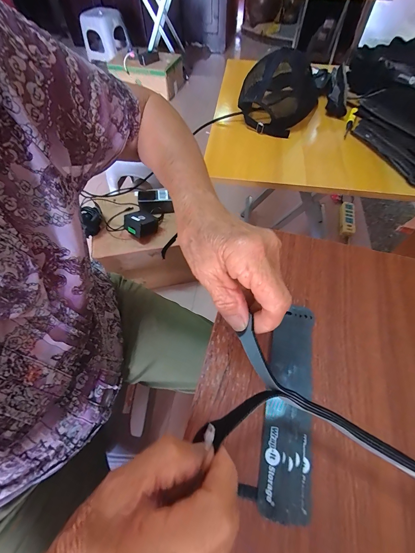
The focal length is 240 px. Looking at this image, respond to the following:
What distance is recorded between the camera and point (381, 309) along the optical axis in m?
0.31

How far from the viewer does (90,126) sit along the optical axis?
8.83 inches

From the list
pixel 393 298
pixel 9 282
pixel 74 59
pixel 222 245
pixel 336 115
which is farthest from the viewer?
pixel 336 115

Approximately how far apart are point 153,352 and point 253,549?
0.775ft

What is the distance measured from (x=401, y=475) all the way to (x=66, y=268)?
36.0 cm

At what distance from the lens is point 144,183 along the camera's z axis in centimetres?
91.1

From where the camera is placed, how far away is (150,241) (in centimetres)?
74.3

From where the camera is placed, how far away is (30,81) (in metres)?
0.17

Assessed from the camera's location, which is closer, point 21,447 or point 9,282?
point 9,282

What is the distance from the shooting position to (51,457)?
28.4 centimetres

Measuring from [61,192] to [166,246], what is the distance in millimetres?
511

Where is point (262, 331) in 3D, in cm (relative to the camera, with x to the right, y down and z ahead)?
(4.1, 4.1, 18.2)

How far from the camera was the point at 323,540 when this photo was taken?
199mm

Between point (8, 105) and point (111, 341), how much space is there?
278 mm

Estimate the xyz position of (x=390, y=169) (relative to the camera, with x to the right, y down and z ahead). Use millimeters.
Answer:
(384, -224, 506)

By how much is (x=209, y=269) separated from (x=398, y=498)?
0.856 feet

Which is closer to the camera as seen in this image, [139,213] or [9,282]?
[9,282]

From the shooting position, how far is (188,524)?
0.11 meters

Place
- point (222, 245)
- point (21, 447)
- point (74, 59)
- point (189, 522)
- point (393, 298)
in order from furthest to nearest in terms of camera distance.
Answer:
1. point (393, 298)
2. point (21, 447)
3. point (74, 59)
4. point (222, 245)
5. point (189, 522)

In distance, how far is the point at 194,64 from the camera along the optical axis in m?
2.07

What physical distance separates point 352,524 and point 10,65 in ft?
1.43

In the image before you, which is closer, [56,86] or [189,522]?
[189,522]

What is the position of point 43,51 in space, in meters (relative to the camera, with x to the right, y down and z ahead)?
(-0.123, -0.169, 0.181)
